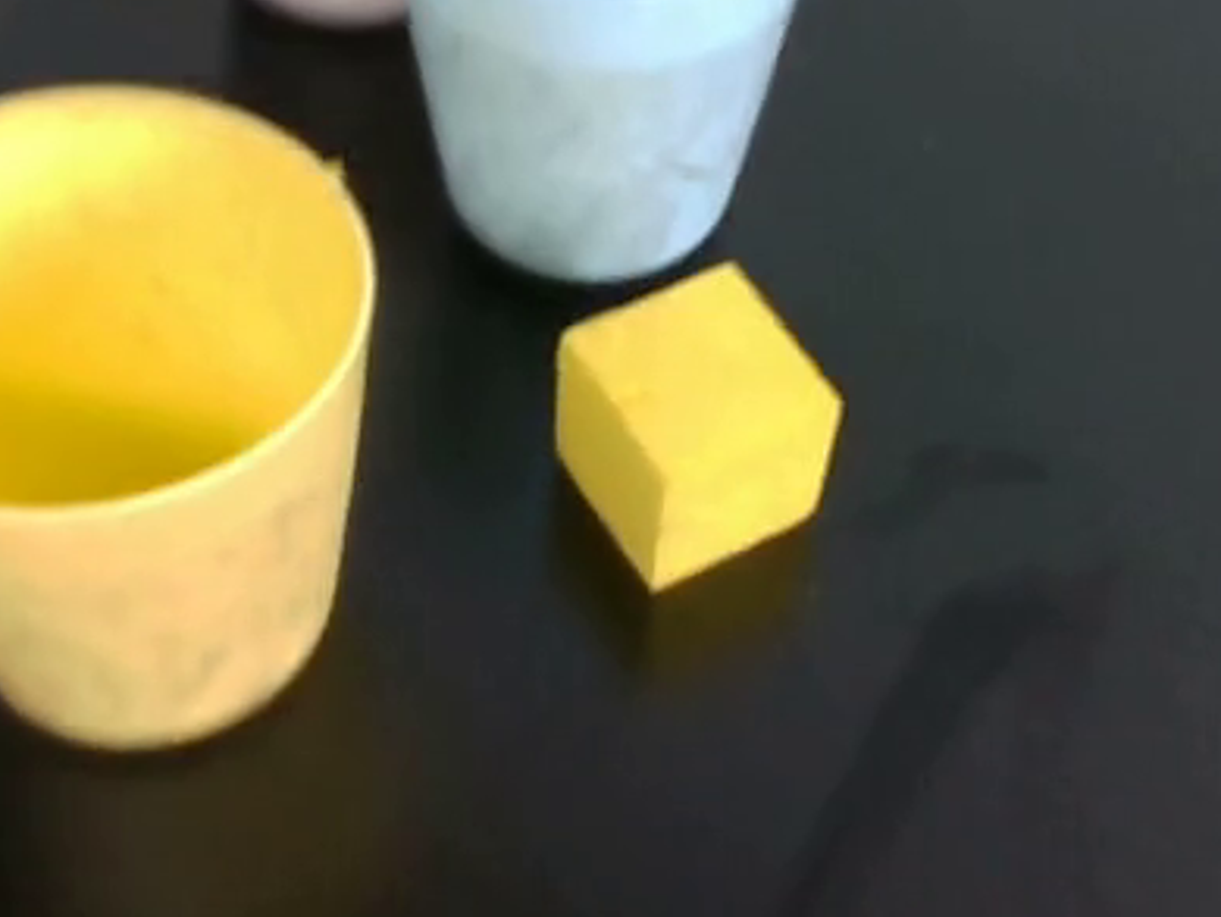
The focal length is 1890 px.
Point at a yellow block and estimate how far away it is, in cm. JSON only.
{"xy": [699, 417], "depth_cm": 32.0}
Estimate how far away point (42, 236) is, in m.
0.301
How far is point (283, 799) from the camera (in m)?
0.307
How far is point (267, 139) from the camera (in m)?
0.285
